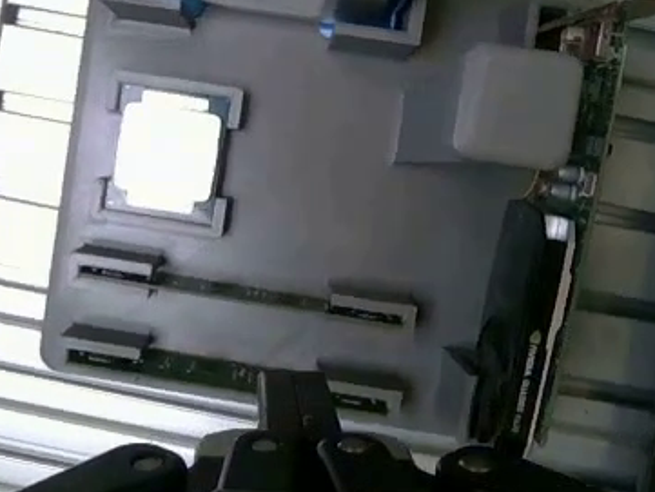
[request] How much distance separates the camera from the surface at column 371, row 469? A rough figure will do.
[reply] Roughly 0.11 metres from the viewpoint.
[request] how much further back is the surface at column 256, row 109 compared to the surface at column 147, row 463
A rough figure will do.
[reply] by 0.20 metres
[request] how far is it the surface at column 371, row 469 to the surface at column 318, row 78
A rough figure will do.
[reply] About 0.22 metres.
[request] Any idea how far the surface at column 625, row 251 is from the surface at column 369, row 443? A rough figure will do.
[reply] Somewhere around 0.25 metres.
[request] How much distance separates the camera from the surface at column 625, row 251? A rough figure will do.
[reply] Depth: 0.34 metres.
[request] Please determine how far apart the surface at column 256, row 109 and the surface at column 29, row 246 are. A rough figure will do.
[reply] About 0.12 metres.
